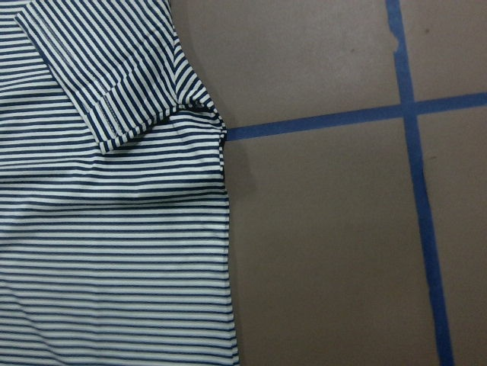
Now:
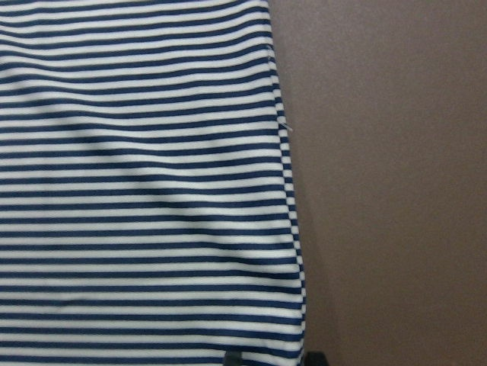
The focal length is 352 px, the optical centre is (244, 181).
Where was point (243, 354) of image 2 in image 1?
out of view
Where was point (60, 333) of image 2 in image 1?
out of view
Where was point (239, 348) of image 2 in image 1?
out of view
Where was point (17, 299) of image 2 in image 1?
out of view
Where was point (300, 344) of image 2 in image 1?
out of view
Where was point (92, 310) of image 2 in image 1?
out of view
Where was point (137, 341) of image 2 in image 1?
out of view
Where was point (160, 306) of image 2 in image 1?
out of view
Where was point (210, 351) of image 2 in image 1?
out of view
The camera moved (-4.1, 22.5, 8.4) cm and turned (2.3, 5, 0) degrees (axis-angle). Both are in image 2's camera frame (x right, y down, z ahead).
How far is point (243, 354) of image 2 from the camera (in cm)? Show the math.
Same point in image 1: out of view, so can't triangulate
Estimated depth: about 15.0 cm
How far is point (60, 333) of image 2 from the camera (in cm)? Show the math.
Same point in image 1: out of view, so can't triangulate
Estimated depth: about 16.1 cm
